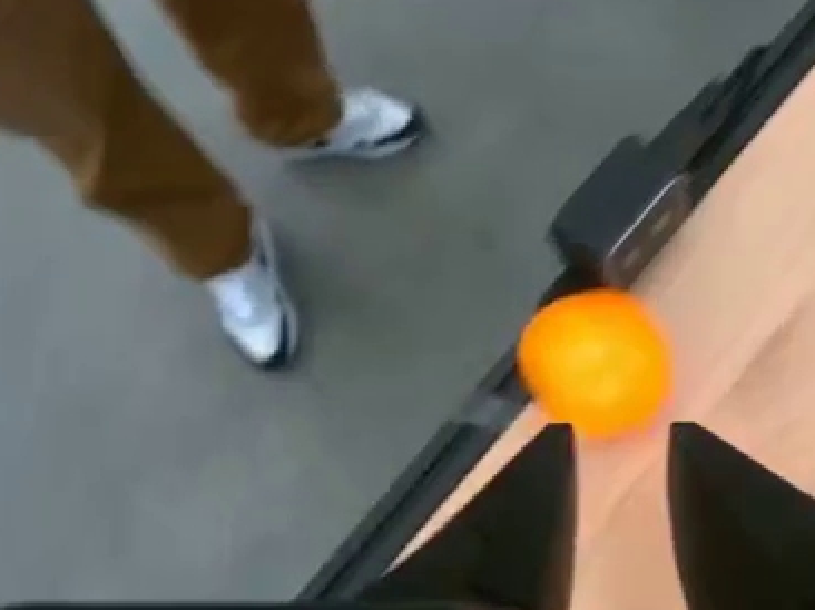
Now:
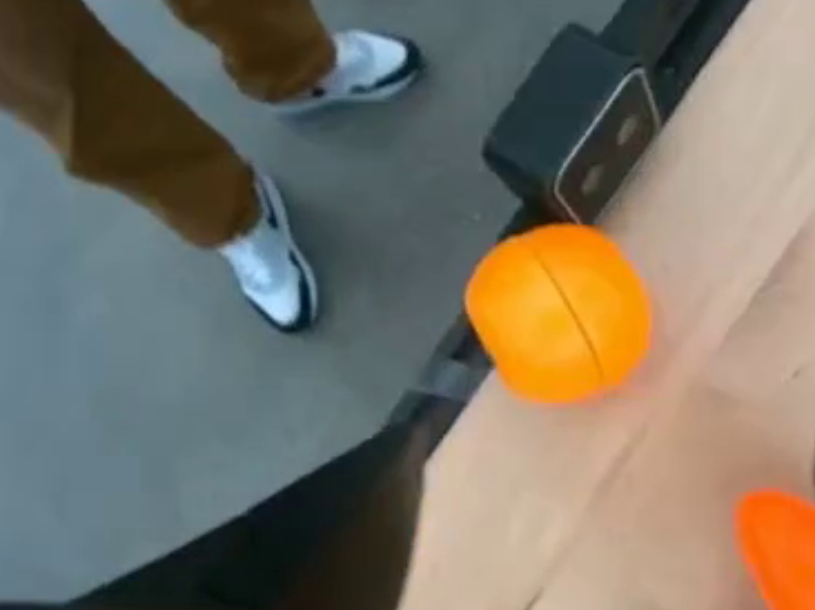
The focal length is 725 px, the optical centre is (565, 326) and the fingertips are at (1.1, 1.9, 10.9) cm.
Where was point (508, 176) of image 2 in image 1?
[563, 250]
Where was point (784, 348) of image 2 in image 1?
[774, 408]
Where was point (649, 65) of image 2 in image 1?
[683, 173]
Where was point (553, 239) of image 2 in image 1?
[599, 301]
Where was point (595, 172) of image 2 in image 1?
[635, 252]
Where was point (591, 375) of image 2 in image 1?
[620, 415]
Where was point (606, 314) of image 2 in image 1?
[636, 366]
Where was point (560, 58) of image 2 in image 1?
[617, 164]
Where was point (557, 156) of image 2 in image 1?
[611, 239]
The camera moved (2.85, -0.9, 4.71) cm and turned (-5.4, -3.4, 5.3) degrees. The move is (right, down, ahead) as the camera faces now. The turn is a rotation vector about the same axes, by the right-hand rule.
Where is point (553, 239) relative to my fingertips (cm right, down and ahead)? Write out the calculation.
Same point in image 1: (599, 301)
Lens distortion: small
Without the rotation = (599, 301) rotated by (5.4, 3.4, -5.3) degrees = (637, 227)
Disparity in x = 637 - 553 = 84 px
Pixels from centre = 637 - 565 = 72 px
Depth = (focal length × move right - pixels from centre × move ahead) / disparity = (725 × 2.85 - 72 × 4.71) / 84 = (2066.25 - 339.12) / 84 = 1727.13 / 84 = 20.6 cm
Right of the camera = (x - centre x) × depth / focal length = (553 - 565) × 20.6 / 725 = -0.3 cm
Down from the camera = (y - centre y) × depth / focal length = (239 - 326) × 20.6 / 725 = -2.5 cm
Offset = (right, down, depth) - fingertips = (-0.3, -2.5, 20.6) - (1.1, 1.9, 10.9) = (-1.4, -4.4, 9.7) cm
Would closing now pinch that exact spot? no
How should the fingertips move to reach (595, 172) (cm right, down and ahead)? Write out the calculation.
Same point in image 1: (635, 252)
Lens distortion: small
Without the rotation = (635, 252) rotated by (5.4, 3.4, -5.3) degrees = (670, 173)
Disparity in x = 670 - 595 = 75 px
Pixels from centre = 670 - 565 = 105 px
Depth = (focal length × move right - pixels from centre × move ahead) / disparity = (725 × 2.85 - 105 × 4.71) / 75 = (2066.25 - 494.55) / 75 = 1571.7 / 75 = 21.0 cm
Right of the camera = (x - centre x) × depth / focal length = (595 - 565) × 21.0 / 725 = 0.9 cm
Down from the camera = (y - centre y) × depth / focal length = (172 - 326) × 21.0 / 725 = -4.5 cm
Offset = (right, down, depth) - fingertips = (0.9, -4.5, 21.0) - (1.1, 1.9, 10.9) = (-0.2, -6.4, 10.1) cm
Would closing now pinch that exact spot? no
